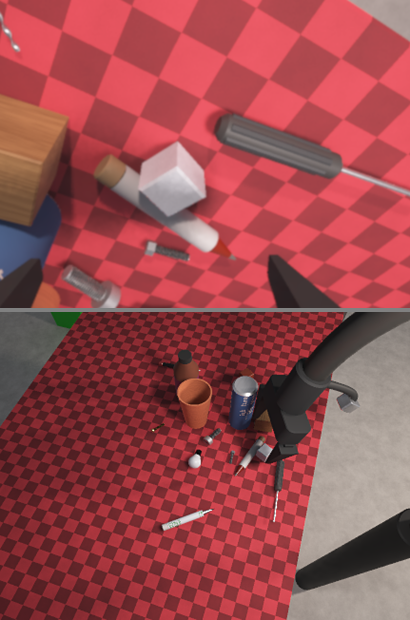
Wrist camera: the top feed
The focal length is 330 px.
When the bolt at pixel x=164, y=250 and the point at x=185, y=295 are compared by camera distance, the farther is the point at x=185, y=295.
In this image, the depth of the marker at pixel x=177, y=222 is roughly 20.6cm.
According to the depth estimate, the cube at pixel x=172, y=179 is 17.3cm from the camera.
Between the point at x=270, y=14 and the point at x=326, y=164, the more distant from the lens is the point at x=326, y=164.
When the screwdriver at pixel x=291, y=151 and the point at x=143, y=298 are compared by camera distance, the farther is the point at x=143, y=298.
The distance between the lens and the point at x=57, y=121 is 16.9cm.
